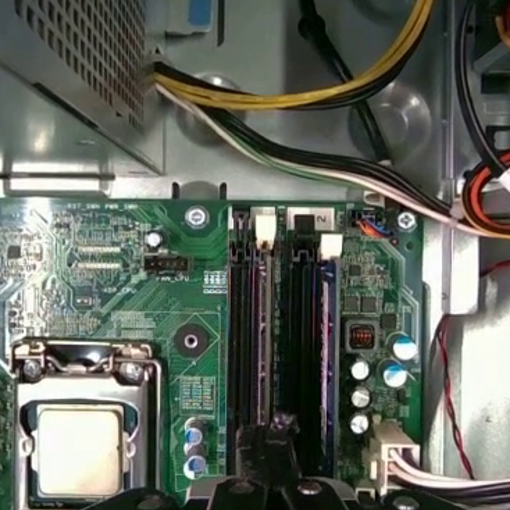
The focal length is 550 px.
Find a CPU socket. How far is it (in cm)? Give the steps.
Position in the image: (86, 395)
Endpoints: (15, 434), (160, 434)
Size in pixels = 160 - 15 = 145 px
Real size ≈ 4.9 cm
Depth = focal length · real size / size in pixels = 550 · 4.9 / 145 = 18.6 cm
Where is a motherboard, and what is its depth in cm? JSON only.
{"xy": [6, 363], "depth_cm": 19.4}
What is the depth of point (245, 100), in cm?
17.0
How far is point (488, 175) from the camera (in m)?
0.16
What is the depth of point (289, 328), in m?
0.18
